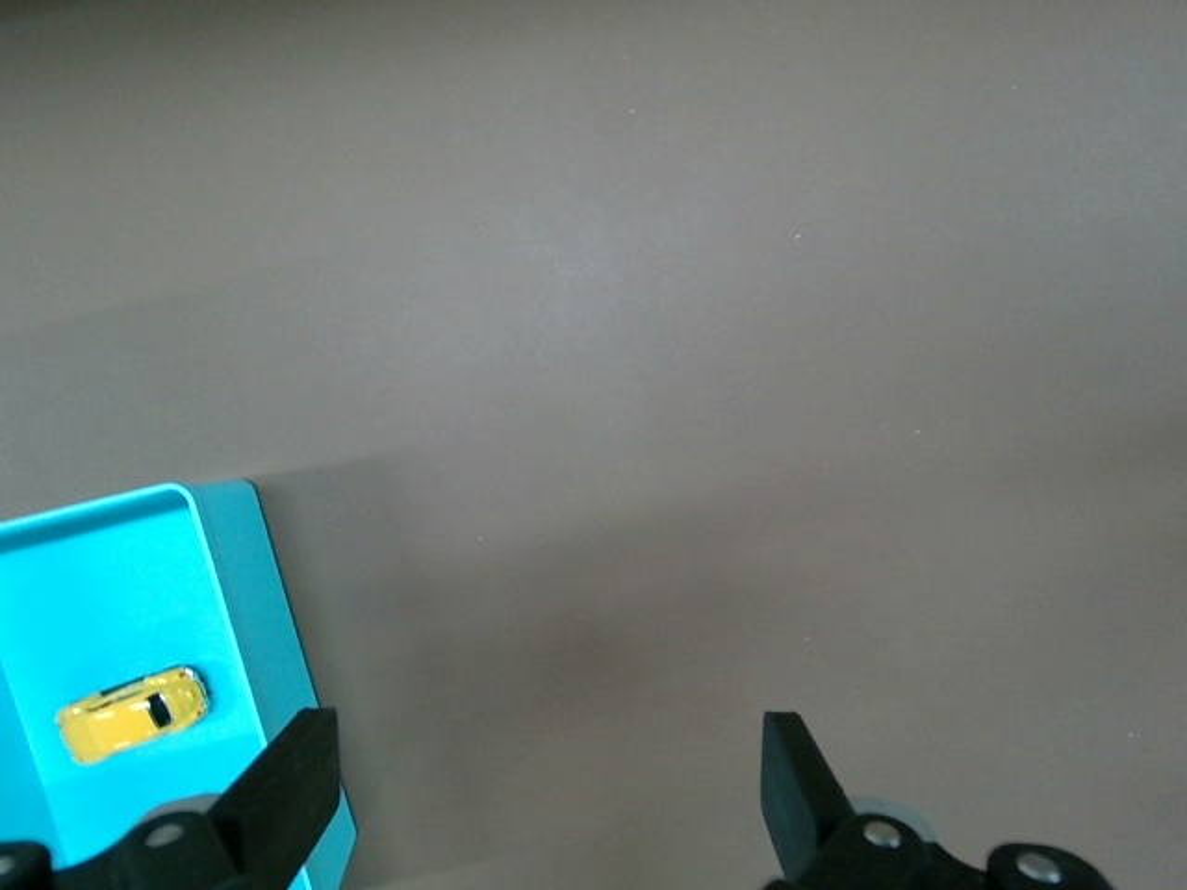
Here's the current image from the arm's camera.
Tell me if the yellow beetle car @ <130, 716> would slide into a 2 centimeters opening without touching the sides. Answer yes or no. no
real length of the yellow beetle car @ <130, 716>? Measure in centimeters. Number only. 10.4
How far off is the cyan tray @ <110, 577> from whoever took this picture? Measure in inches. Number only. 21.4
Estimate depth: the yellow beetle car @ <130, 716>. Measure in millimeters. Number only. 518
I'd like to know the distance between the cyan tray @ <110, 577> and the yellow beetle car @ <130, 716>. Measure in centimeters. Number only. 10.5
